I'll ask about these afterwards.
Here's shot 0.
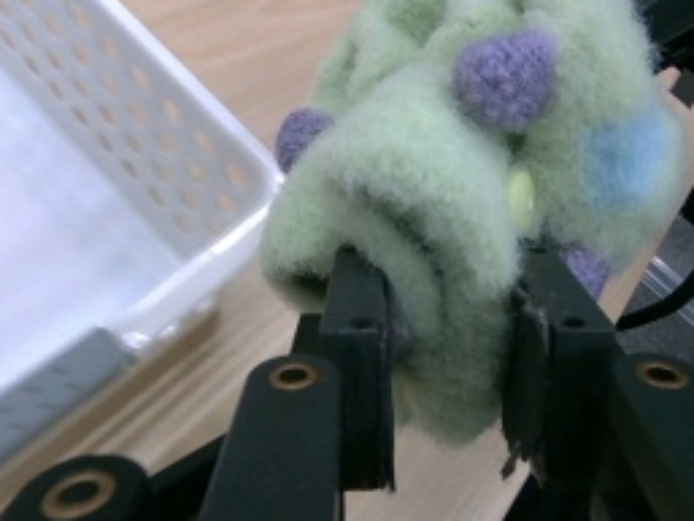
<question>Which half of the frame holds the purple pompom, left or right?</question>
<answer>right</answer>
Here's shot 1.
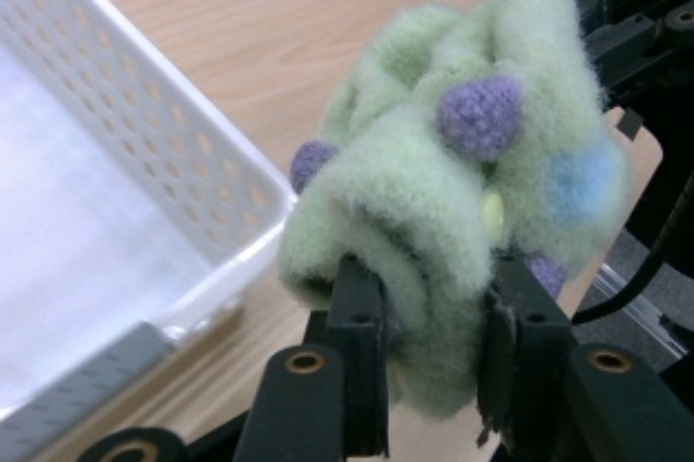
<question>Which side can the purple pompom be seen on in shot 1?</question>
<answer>right</answer>
